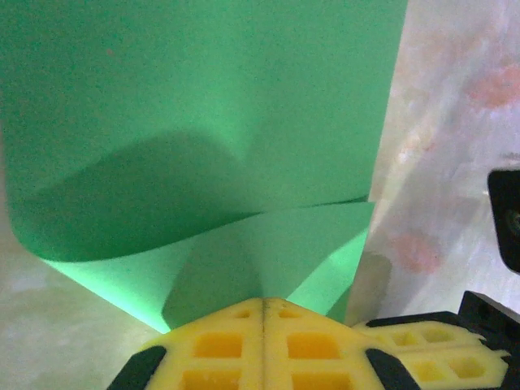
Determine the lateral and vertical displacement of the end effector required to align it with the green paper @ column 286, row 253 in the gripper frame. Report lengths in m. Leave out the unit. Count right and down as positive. (0.01, -0.01)
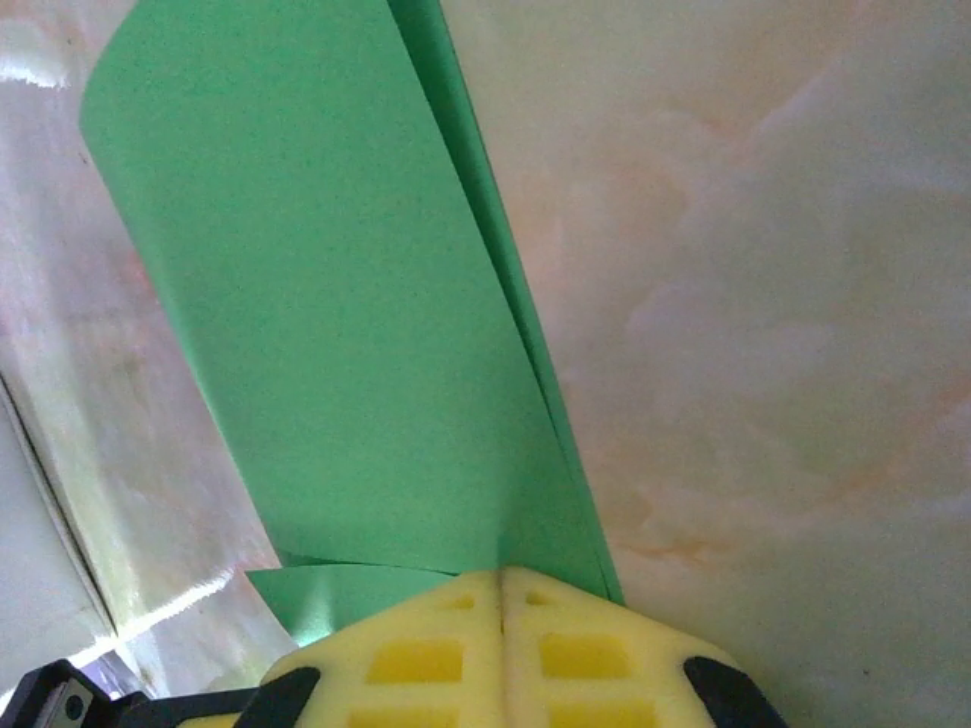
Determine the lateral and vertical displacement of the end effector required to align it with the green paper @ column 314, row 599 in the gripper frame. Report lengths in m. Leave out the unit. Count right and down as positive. (-0.04, 0.04)
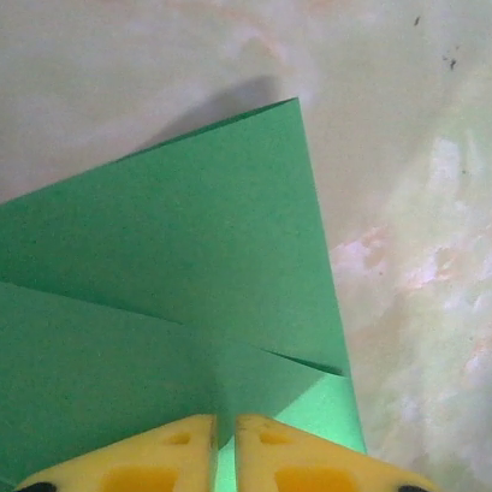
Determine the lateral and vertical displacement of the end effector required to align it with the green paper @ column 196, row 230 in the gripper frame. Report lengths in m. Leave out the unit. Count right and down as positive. (-0.01, -0.04)
